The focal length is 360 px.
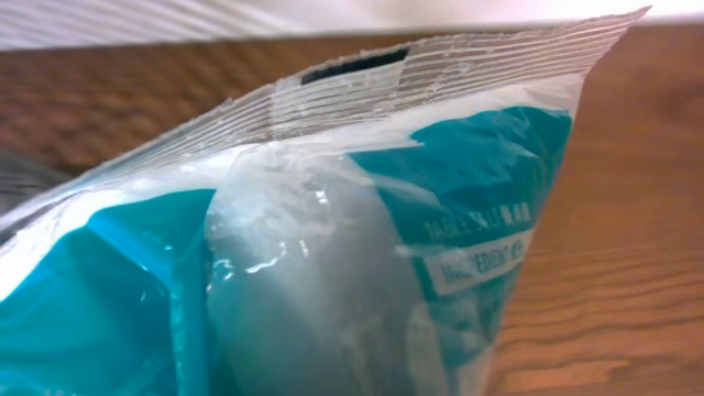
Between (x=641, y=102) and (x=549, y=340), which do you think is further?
(x=641, y=102)

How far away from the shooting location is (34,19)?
33.9cm

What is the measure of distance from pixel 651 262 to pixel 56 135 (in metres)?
0.585

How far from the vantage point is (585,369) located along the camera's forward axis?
32.7cm

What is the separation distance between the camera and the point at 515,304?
0.332 meters

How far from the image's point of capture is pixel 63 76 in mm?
346

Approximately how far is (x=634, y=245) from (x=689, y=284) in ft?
0.202

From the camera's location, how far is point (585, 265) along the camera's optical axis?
0.338m

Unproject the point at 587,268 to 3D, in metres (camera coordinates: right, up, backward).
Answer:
(0.228, -0.069, -0.338)

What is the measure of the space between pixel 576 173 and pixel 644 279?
0.389ft

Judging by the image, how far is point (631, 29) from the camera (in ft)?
1.205

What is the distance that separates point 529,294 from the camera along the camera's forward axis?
334mm

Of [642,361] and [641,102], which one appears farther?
[641,102]

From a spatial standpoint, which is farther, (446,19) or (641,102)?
(641,102)

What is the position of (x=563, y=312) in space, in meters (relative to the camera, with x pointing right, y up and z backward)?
(0.202, -0.109, -0.332)

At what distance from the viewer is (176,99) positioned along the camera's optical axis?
0.347 meters

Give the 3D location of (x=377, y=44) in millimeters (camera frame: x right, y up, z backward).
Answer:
(29, 153, -358)

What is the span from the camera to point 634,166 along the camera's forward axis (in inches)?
13.82

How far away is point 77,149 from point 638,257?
54.9 cm

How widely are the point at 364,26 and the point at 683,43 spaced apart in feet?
1.090

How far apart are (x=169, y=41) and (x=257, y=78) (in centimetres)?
9.5
